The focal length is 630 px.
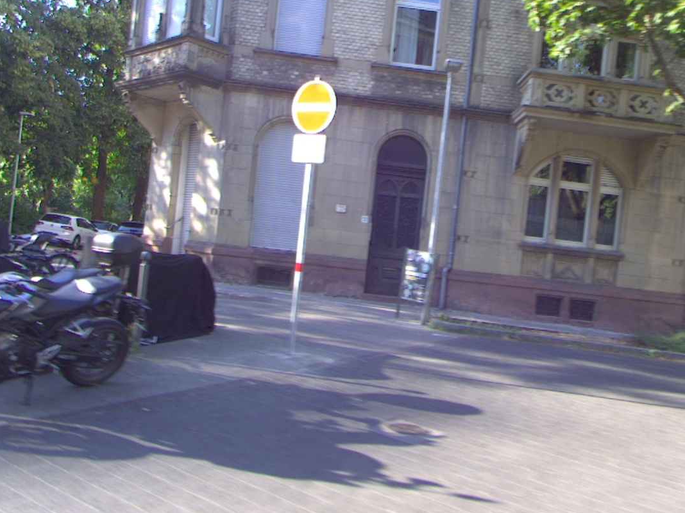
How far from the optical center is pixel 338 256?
48.6 feet

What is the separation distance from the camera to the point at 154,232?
1707cm

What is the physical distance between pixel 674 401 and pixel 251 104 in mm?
10995

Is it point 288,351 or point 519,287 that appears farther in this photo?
point 519,287

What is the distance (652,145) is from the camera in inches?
540

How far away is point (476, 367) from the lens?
7937 millimetres

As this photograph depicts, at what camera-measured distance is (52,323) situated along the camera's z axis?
5.09 metres

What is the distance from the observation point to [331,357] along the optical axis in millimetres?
7822

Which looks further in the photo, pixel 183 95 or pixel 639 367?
pixel 183 95

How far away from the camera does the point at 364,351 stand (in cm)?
831

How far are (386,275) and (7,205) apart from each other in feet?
73.0

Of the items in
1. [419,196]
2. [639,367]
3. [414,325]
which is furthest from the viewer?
[419,196]

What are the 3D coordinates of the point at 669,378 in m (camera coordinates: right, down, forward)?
(4.56, 1.65, 8.43)

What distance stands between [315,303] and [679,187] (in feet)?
29.6

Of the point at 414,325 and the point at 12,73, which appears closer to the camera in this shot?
the point at 414,325

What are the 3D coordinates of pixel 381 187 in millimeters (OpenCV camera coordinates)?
(957, -1575, 15006)

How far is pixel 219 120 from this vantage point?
14983 millimetres

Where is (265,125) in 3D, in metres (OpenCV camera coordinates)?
(-1.75, -2.91, 14.87)

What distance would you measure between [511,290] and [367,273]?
134 inches

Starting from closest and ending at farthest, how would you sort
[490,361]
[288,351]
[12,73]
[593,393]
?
1. [593,393]
2. [288,351]
3. [490,361]
4. [12,73]

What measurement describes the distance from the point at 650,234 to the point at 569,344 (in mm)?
5447

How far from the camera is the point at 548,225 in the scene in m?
14.7

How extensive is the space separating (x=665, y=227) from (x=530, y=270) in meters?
3.39
